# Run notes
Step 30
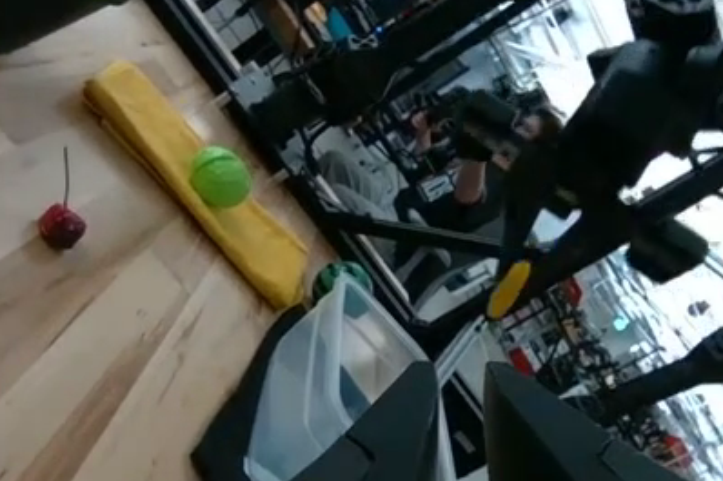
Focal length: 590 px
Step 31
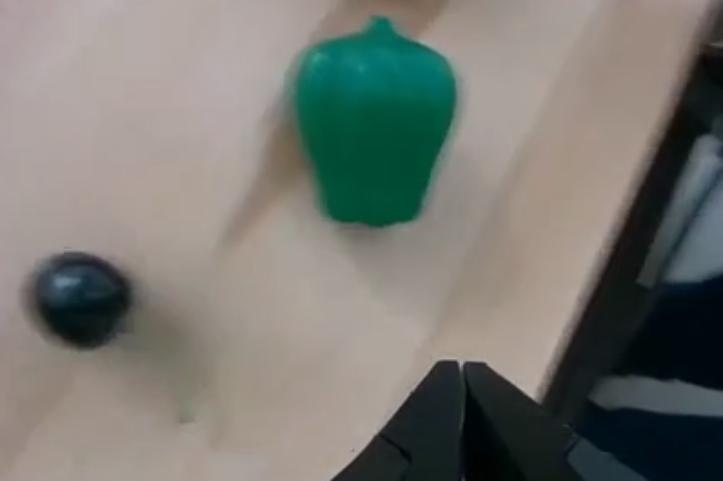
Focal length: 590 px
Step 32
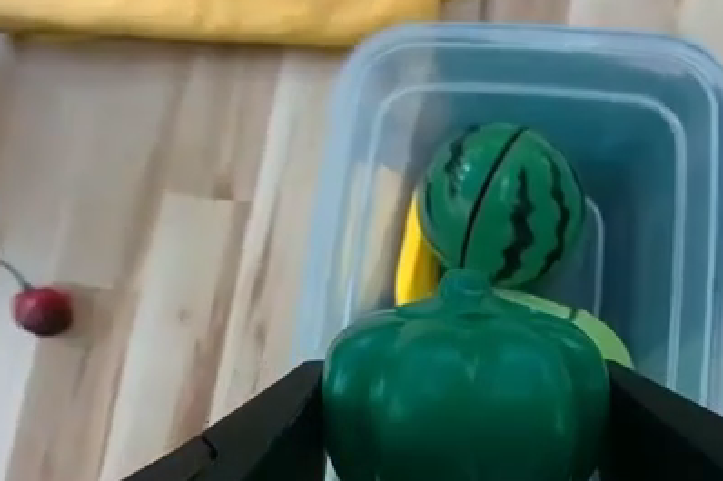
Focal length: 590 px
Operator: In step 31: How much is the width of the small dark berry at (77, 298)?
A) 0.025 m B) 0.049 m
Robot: A
